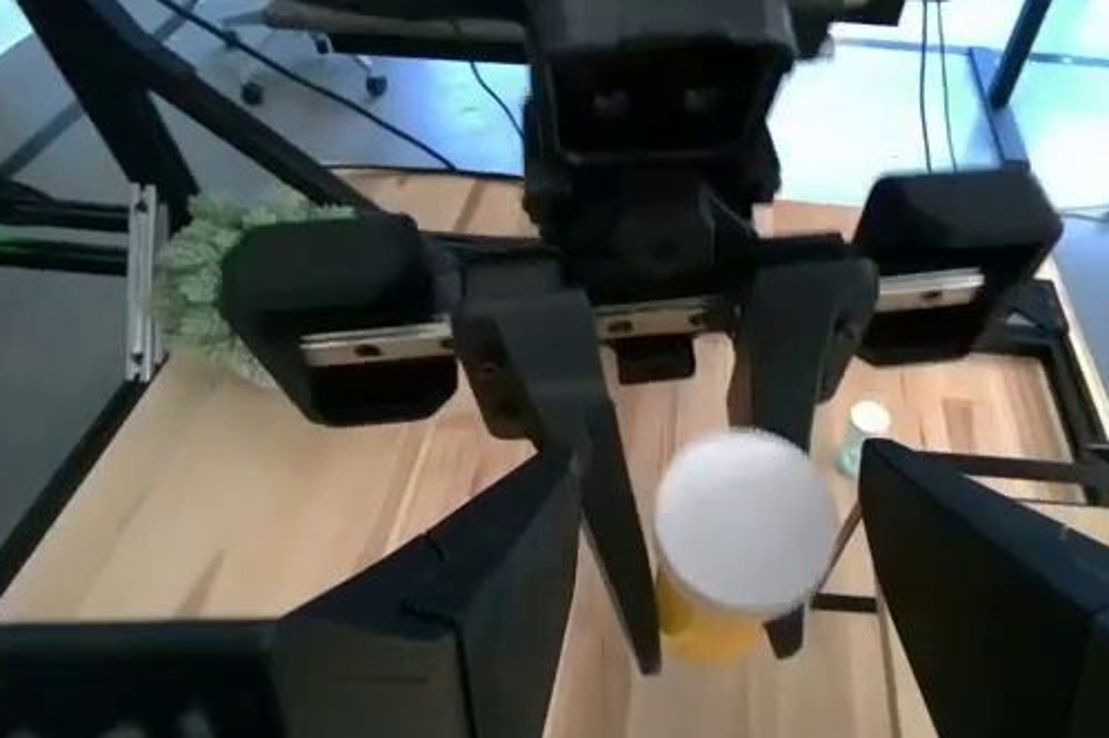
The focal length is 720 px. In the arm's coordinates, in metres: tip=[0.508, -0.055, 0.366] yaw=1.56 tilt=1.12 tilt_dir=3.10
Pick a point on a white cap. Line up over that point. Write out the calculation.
White cap: at (745, 507)
Spot straight below the gripper: (715, 550)
Error right in the image ≈ 0.005 m
Error up in the image ≈ 0.008 m
Image right, in the arm's axes = (cos(yaw), sin(yaw)) = (cos(1.56), sin(1.56)) = (0.011, 1.000)
Image up, in the arm's axes = (-sin(yaw), cos(yaw)) = (-1.000, 0.011)
Move = error right × image right + error up × image up = 0.005 × (0.011, 1.000) + 0.008 × (-1.000, 0.011) = (-0.008, 0.005) m
Target = tip + move = (0.508, -0.055) + (-0.008, 0.005) = (0.500, -0.050) m
Distance to move = √((-0.008)² + 0.005²) = 0.009 m
Lined up already (within 0.02 m)? 0.009 < 0.02, so yes
